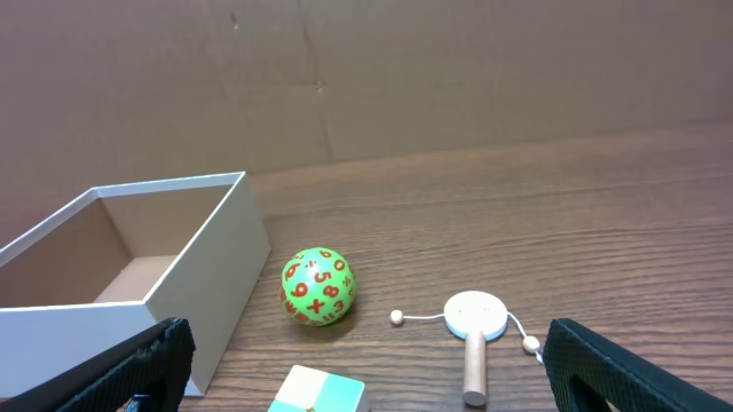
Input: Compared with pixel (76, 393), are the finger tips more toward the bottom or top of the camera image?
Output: Top
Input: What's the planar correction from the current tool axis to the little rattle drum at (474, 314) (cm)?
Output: Right: 9.0 centimetres, then down: 13.7 centimetres
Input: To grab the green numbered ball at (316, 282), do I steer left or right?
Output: Left
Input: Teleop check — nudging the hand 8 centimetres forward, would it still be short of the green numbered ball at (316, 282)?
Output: Yes
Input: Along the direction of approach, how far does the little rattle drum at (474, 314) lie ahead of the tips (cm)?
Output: Roughly 16.8 centimetres
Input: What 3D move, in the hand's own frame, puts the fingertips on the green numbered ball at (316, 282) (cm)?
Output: Left: 3.8 centimetres, then down: 10.8 centimetres, then forward: 17.2 centimetres
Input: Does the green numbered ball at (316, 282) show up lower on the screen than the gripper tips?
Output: No
